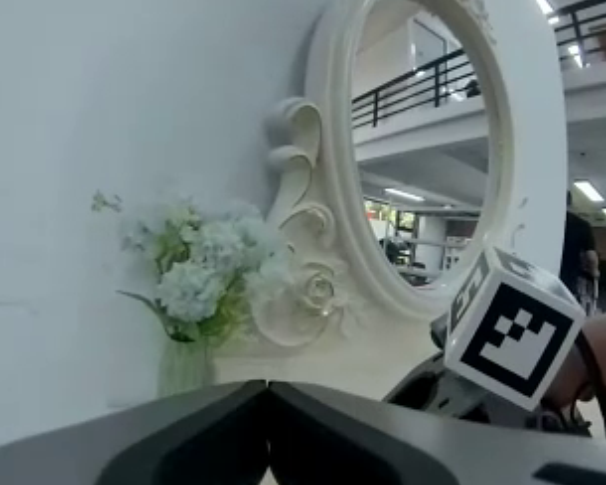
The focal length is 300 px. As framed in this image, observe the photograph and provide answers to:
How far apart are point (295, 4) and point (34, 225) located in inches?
18.50

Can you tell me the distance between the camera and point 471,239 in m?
0.63

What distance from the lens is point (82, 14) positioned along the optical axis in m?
0.25

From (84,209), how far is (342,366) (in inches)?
15.94

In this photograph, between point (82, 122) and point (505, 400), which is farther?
point (82, 122)

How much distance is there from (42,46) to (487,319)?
0.50m

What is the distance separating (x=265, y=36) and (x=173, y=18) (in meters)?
0.13

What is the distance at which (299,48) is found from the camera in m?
0.40

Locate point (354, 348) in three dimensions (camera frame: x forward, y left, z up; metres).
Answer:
(0.437, -0.079, -0.158)

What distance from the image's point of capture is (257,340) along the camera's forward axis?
0.35 meters

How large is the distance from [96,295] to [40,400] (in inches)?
6.70

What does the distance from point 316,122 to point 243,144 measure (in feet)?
0.32

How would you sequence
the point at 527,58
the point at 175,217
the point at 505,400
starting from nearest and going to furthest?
the point at 505,400
the point at 175,217
the point at 527,58

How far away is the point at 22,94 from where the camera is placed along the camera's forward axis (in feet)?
0.78

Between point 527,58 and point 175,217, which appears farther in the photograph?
point 527,58

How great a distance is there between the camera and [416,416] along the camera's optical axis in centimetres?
8.1

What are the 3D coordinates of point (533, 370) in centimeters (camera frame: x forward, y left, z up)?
(14.4, -13.2, -7.2)

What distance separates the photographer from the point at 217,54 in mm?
343

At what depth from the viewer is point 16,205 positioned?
25.0cm

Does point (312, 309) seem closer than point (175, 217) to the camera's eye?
No

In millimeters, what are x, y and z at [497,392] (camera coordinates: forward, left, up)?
(150, -113, -85)

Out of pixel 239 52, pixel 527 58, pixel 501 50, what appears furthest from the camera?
pixel 527 58

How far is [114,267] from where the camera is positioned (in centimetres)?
31.1
